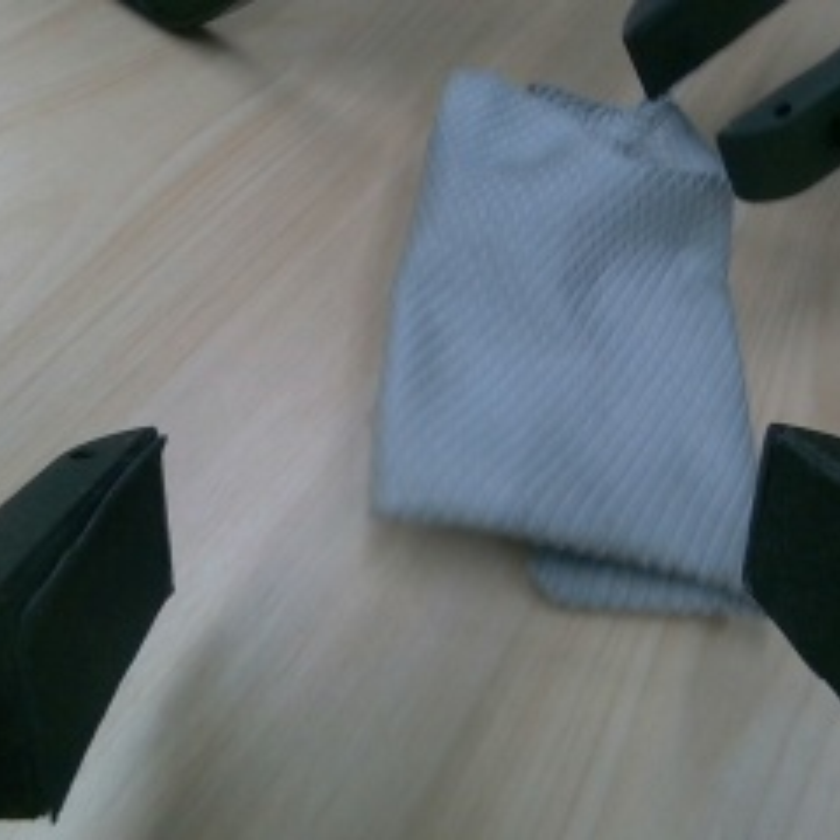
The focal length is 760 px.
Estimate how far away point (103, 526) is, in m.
0.081
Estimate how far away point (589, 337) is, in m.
0.148
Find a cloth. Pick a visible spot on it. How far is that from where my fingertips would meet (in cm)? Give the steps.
Where the fingertips would meet: pixel (450, 470), depth ≈ 11.4 cm
Cloth: pixel (561, 421), depth ≈ 13.5 cm
Ahead = object depth − fingertip depth = 13.5 − 11.4 = 2.1 cm
Right of the fingertips ≈ 2.2 cm
Down from the fingertips ≈ -0.7 cm
Distance = √(ahead² + right² + down²) = √(2.1² + 2.2² + (-0.7)²) = 3.1 cm
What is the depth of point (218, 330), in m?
0.160
